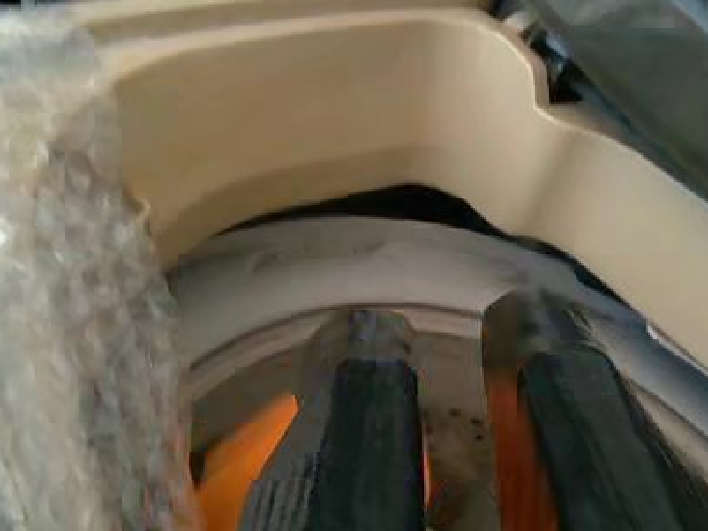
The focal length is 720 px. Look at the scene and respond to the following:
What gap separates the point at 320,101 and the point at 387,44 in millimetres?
39

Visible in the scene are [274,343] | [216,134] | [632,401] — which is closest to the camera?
[632,401]

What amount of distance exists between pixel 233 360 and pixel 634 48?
0.222 meters

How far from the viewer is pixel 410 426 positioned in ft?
0.226

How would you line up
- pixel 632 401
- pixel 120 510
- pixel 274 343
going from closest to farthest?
1. pixel 632 401
2. pixel 120 510
3. pixel 274 343

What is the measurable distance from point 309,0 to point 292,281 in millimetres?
137

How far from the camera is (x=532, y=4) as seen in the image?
30.2 cm

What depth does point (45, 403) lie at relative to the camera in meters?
0.131

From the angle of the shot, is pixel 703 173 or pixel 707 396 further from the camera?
pixel 707 396

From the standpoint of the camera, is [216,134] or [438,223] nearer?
[216,134]

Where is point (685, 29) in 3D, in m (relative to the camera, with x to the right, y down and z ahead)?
(0.130, -0.093, 0.271)

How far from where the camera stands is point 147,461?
152 mm

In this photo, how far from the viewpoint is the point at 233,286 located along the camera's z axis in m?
0.349

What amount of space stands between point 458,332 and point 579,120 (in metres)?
0.129

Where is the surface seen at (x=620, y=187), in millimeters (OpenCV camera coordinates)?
(120, -35, 315)

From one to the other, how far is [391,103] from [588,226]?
0.111 metres

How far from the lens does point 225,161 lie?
11.33 inches

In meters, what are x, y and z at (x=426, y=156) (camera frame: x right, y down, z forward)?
(0.037, -0.056, 0.363)

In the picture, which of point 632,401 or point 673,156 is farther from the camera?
point 673,156

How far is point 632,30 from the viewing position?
282 millimetres

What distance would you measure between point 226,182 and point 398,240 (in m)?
0.122

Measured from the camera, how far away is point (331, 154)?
1.077 ft

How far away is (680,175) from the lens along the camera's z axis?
0.294 metres
